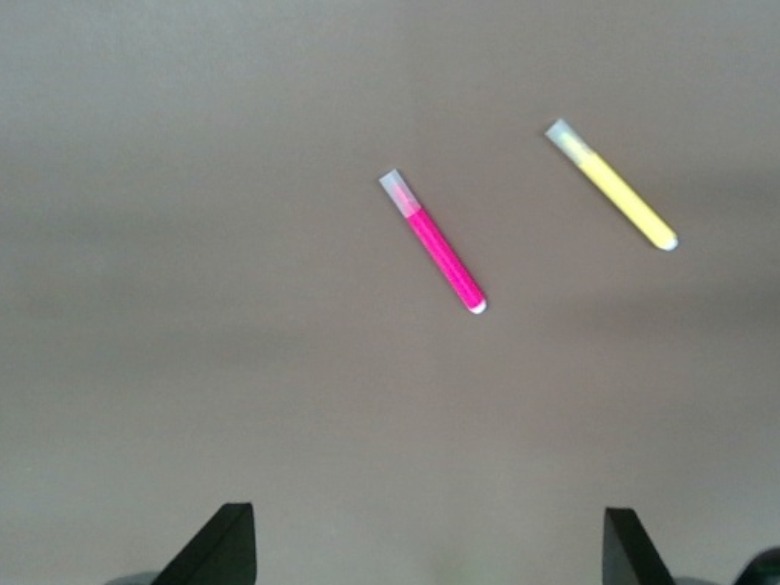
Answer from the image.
To line the gripper up with the yellow pen seen at (563, 133), it needs to move 7.9 cm to the right.
To line up with the magenta pen seen at (424, 225), the gripper must shift left.
In the gripper's forward direction, the gap from the tips to the yellow pen seen at (563, 133) measures 28.5 cm.
